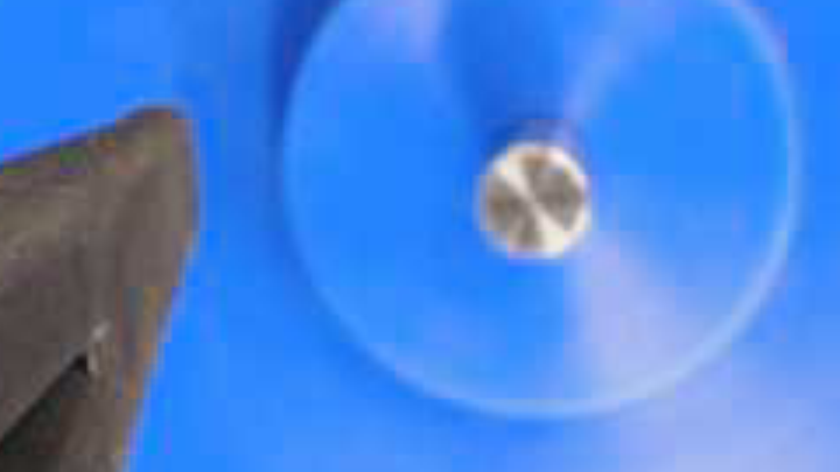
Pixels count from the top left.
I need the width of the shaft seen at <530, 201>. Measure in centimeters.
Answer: 1.1 cm
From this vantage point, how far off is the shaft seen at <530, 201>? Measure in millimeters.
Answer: 238 mm
